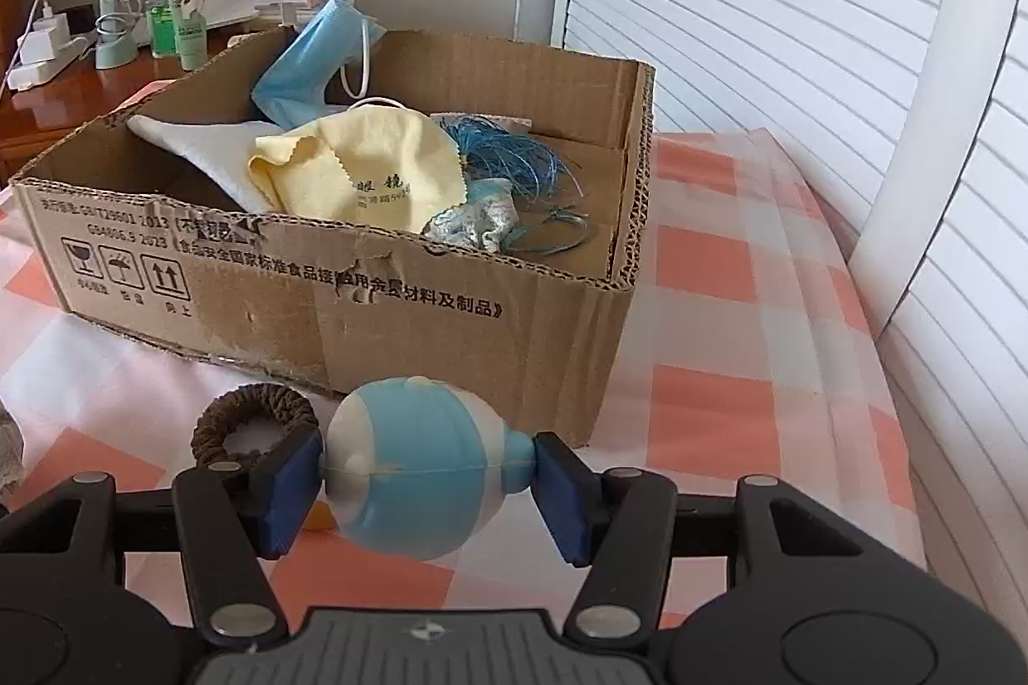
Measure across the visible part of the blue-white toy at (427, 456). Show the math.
Actual size ≈ 4.0 cm
Endpoints: (390, 554), (454, 388)
Size in pixels = √((454 − 390)² + (554 − 388)²) = 178 px
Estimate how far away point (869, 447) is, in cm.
20.6
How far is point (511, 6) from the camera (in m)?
0.93
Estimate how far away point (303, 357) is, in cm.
21.8
